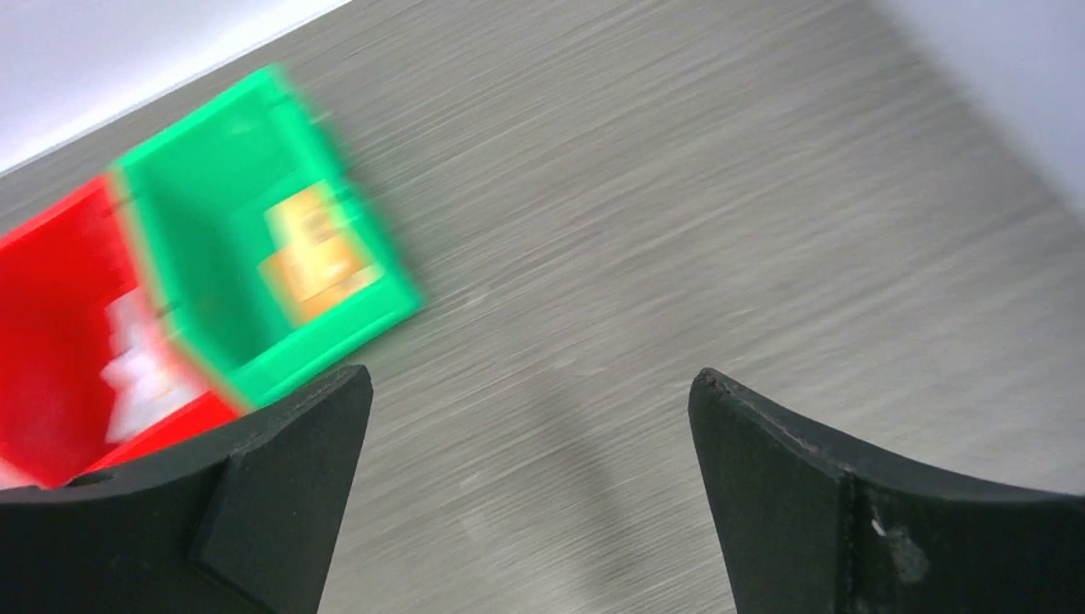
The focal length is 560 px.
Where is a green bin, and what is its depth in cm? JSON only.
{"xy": [242, 156], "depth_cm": 37.2}
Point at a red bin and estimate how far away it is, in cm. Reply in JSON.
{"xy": [65, 261], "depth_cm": 36.6}
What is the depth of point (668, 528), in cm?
28.9
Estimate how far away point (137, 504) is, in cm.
6.4
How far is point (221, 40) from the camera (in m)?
0.48
